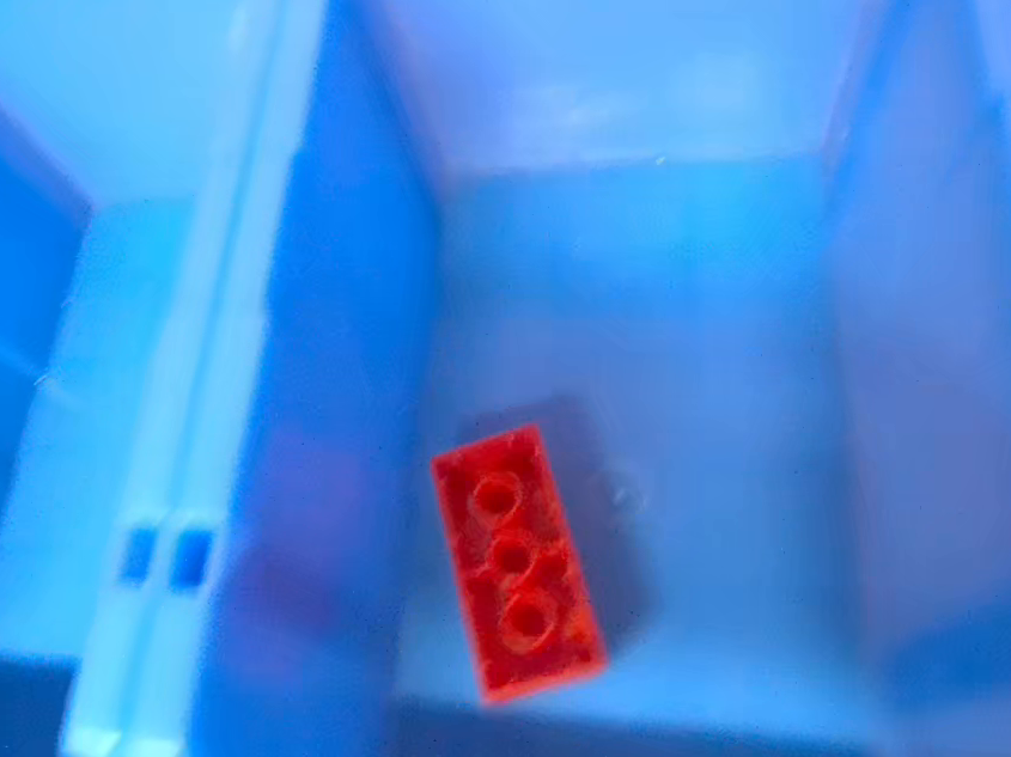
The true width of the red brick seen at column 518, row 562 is 3.3 centimeters.
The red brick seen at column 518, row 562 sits 21.8 centimeters from the camera.
